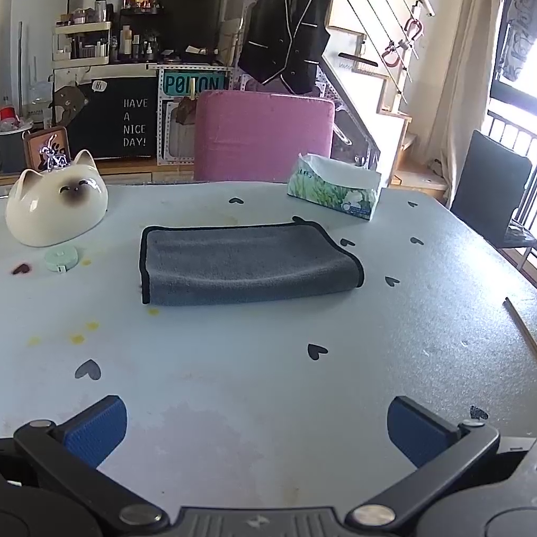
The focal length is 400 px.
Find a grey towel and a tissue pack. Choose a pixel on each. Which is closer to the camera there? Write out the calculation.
Grey towel: pixel (244, 264), depth ≈ 53.9 cm
Tissue pack: pixel (334, 186), depth ≈ 69.9 cm
Depths: 53.9 < 69.9
Answer: grey towel
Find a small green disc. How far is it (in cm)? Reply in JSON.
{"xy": [62, 258], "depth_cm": 49.8}
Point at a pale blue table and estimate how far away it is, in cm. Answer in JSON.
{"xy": [205, 371], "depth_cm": 40.1}
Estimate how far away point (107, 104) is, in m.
1.84
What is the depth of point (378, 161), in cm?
242.0
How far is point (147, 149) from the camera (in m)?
2.06
